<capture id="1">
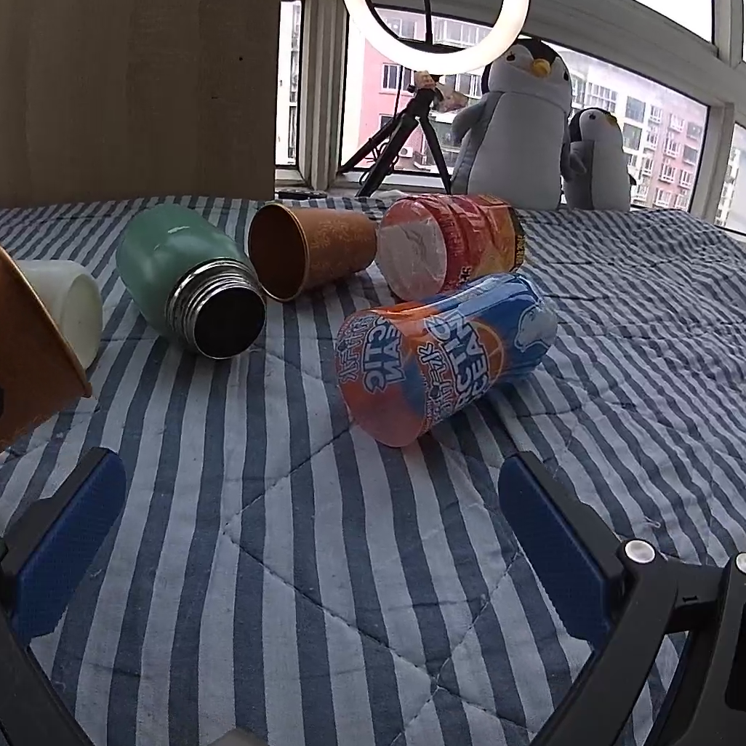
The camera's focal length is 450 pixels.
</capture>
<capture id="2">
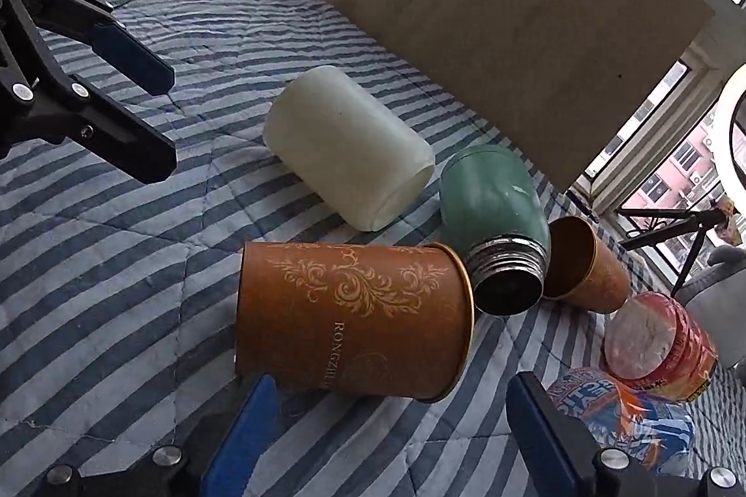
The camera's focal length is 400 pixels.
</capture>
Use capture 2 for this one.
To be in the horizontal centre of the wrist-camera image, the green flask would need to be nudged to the left.
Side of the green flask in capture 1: left.
